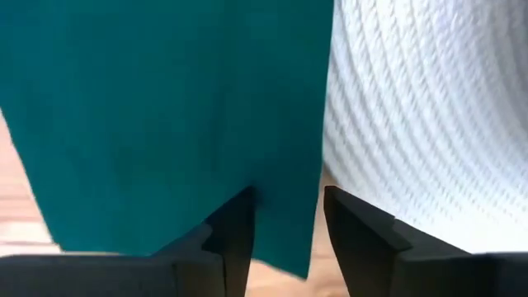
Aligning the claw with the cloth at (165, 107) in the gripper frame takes 5.0 cm to the left and 3.5 cm up.
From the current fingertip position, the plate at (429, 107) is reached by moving 5.0 cm to the right, 3.7 cm up and 0.0 cm forward.
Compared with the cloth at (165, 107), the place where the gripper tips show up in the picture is lower.
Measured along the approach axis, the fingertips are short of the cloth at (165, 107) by 0.8 cm.
